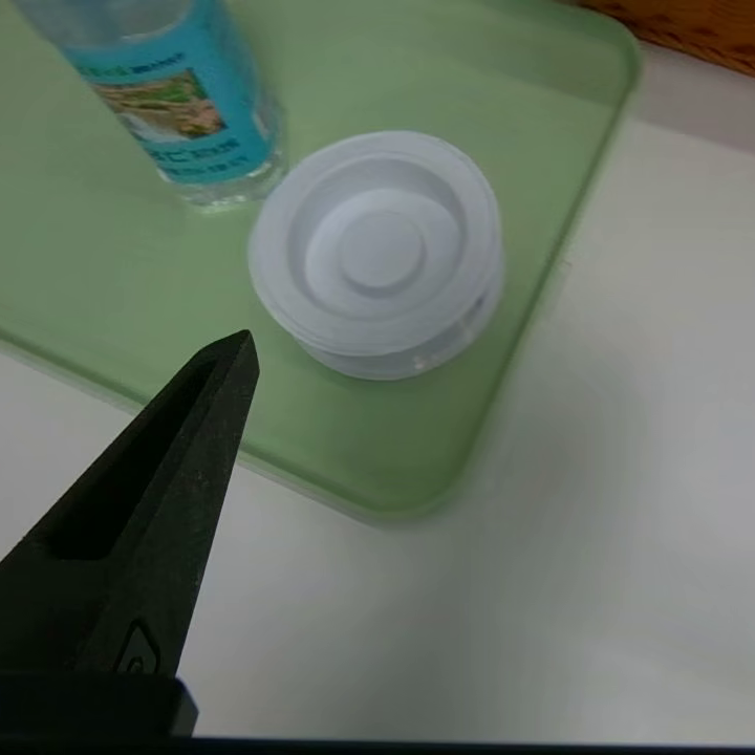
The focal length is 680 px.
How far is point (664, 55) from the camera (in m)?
0.342
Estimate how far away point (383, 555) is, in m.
0.276
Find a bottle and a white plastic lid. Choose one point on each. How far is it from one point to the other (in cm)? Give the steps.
Bottle: at (158, 54), depth ~ 24.1 cm
White plastic lid: at (378, 271), depth ~ 29.1 cm
Difference across the image ~ 10.1 cm
Depth difference = 29.1 - 24.1 = 5.0 cm
Distance = sqrt(difference across the image**2 + depth difference**2) = sqrt(10.1**2 + 5.0**2) = 11.3 cm
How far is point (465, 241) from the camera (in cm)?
28.4
